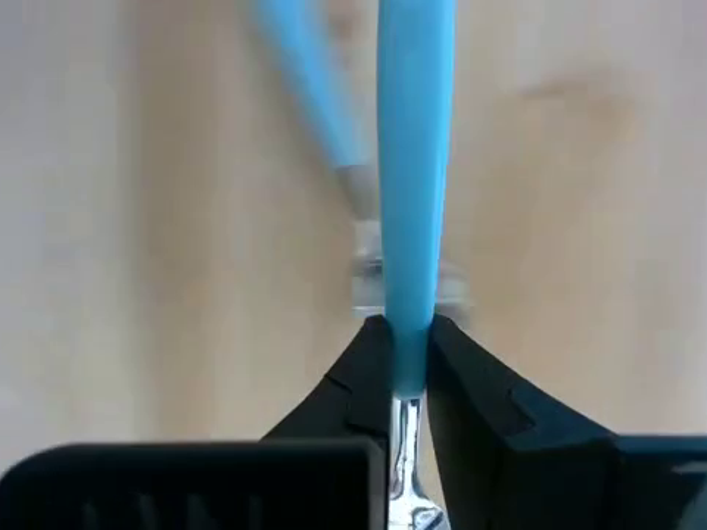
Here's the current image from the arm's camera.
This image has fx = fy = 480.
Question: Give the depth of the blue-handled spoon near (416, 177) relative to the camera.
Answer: Its depth is about 10.0 centimeters.

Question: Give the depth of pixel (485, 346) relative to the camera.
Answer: Its depth is about 16.1 centimeters.

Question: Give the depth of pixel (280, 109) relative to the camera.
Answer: Its depth is about 15.2 centimeters.

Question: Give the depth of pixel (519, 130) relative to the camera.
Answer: Its depth is about 15.1 centimeters.

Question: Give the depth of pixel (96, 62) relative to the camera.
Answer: Its depth is about 15.3 centimeters.

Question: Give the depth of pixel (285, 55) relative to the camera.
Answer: Its depth is about 14.9 centimeters.

